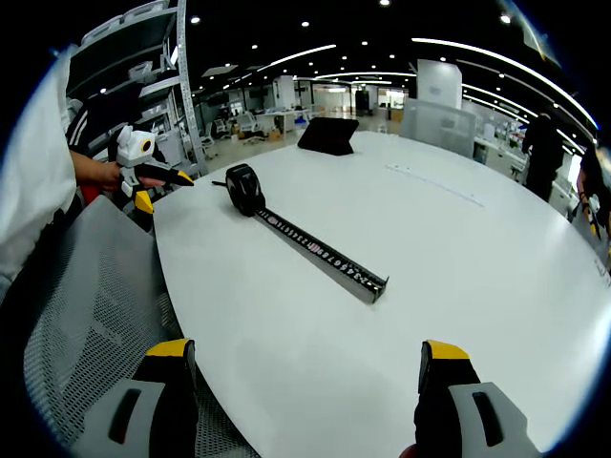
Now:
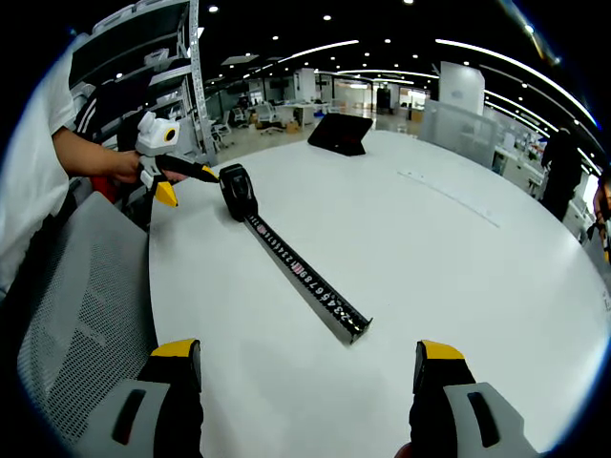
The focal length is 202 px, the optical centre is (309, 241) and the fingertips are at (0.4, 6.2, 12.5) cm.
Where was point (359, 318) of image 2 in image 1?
[377, 280]
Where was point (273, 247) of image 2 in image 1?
[287, 234]
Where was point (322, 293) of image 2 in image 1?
[340, 264]
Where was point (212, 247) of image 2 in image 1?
[223, 243]
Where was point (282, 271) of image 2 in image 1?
[299, 253]
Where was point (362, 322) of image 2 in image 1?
[380, 283]
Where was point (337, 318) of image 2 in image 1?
[357, 282]
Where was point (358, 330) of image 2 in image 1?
[378, 290]
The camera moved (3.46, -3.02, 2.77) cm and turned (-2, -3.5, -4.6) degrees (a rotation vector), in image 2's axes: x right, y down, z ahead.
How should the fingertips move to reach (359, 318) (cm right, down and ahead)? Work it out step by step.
In image 1: (377, 280)
Lens distortion: small
Without the rotation = (377, 280) rotated by (2, 3.5, 4.6) degrees = (387, 279)
Disparity in y = 279 - 318 = -39 px
Pixels from centre = 279 - 241 = 38 px
Depth = (focal length * move down - pixels from centre * move ahead) / disparity = (202 * (-3.02) - 38 * 2.77) / (-39) = (-610.04 - 105.26) / (-39) = -715.3 / (-39) = 18.3 cm
Right of the camera ~ 4.9 cm
Down from the camera ~ 7.4 cm
From the fingertips = (right, down, depth) - fingertips = (4.9, 7.4, 18.3) - (0.4, 6.2, 12.5) = (4.5, 1.2, 5.8) cm
Would closing now pinch that exact spot? no
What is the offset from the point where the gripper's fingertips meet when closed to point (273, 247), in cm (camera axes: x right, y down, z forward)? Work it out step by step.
In image 1: (287, 234)
Lens distortion: small
Without the rotation = (287, 234) rotated by (2, 3.5, 4.6) degrees = (300, 226)
Disparity in x = 300 - 273 = 27 px
Pixels from centre = 300 - 309 = -9 px
Depth = (focal length * move right - pixels from centre * move ahead) / disparity = (202 * 3.46 - (-9) * 2.77) / 27 = (698.92 - (-24.93)) / 27 = 723.85 / 27 = 26.8 cm
Right of the camera = (x - centre x) * depth / focal length = (273 - 309) * 26.8 / 202 = -4.8 cm
Down from the camera = (y - centre y) * depth / focal length = (247 - 241) * 26.8 / 202 = 0.8 cm
From the fingertips = (right, down, depth) - fingertips = (-4.8, 0.8, 26.8) - (0.4, 6.2, 12.5) = (-5.2, -5.4, 14.3) cm
Would closing now pinch that exact spot? no
